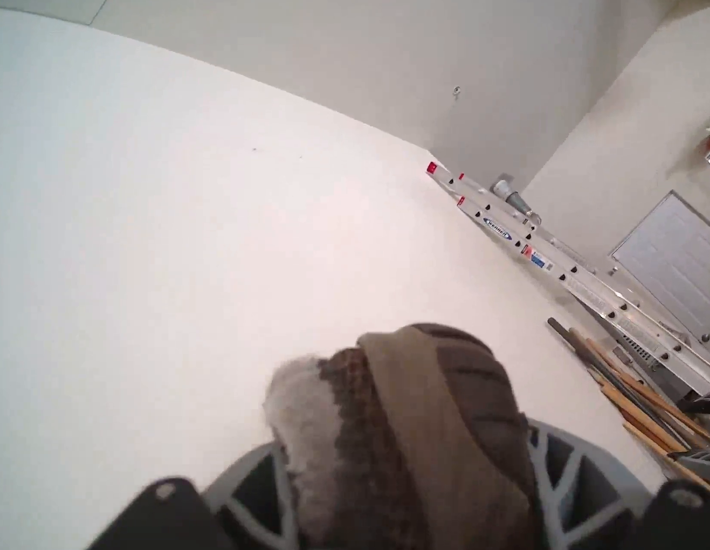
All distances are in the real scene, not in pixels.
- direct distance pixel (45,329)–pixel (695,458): 0.9 meters
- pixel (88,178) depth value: 1.0 meters
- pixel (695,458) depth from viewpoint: 0.4 meters
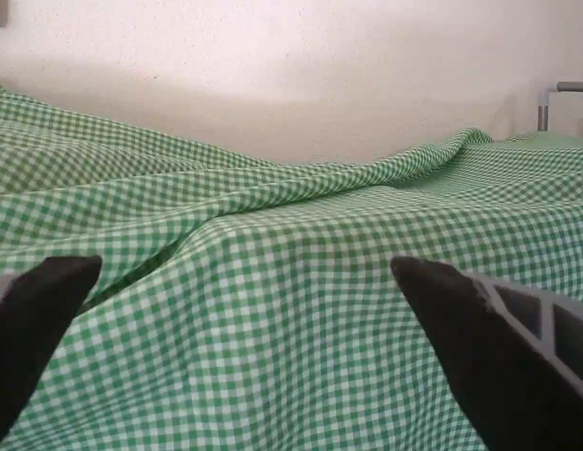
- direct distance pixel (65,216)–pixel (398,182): 0.3 meters
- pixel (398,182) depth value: 0.4 meters
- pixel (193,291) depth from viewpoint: 0.2 meters
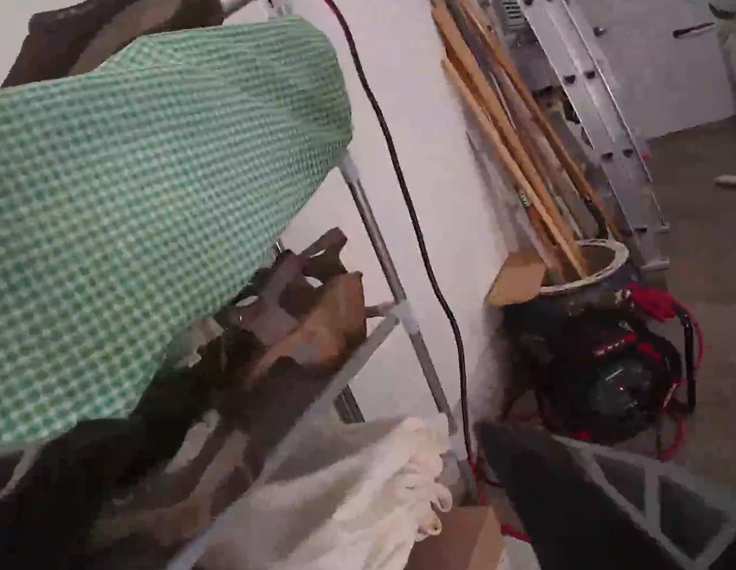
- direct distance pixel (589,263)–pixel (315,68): 1.4 meters
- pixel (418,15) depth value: 1.6 meters
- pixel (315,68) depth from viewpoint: 0.4 meters
